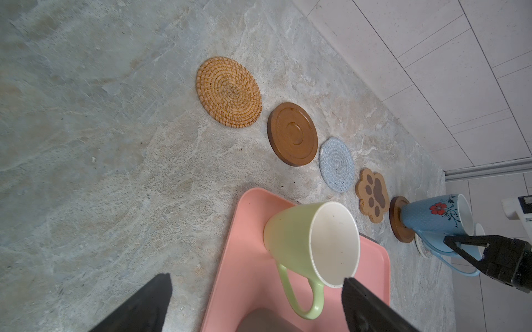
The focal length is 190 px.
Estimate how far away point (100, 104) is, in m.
0.204
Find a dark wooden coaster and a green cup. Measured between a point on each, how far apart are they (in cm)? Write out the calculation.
Dark wooden coaster: pixel (292, 135), depth: about 33.4 cm
Green cup: pixel (305, 242), depth: about 18.4 cm
Offset in the image plane: about 13.1 cm
Depth offset = 33.4 - 18.4 = 15.0 cm
Total distance = sqrt(offset in the image plane^2 + depth offset^2) = sqrt(13.1^2 + 15.0^2) = 19.9 cm
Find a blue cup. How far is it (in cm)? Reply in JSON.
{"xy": [440, 216], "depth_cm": 40.8}
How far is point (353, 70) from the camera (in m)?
0.528
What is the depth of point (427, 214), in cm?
43.4
